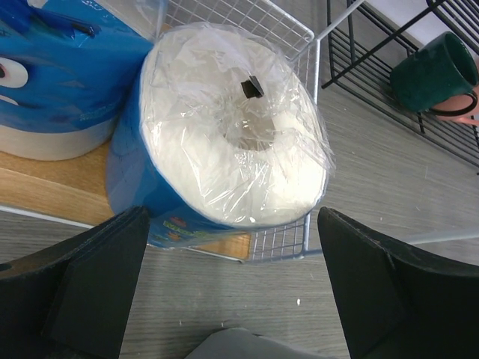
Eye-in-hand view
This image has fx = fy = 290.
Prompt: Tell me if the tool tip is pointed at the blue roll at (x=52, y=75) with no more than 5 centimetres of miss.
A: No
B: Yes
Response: A

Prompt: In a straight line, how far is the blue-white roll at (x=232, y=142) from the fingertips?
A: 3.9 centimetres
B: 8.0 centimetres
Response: A

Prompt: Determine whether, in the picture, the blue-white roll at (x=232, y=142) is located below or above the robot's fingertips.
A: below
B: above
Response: B

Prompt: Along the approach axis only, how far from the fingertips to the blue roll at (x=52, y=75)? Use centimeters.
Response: 1.9 centimetres.

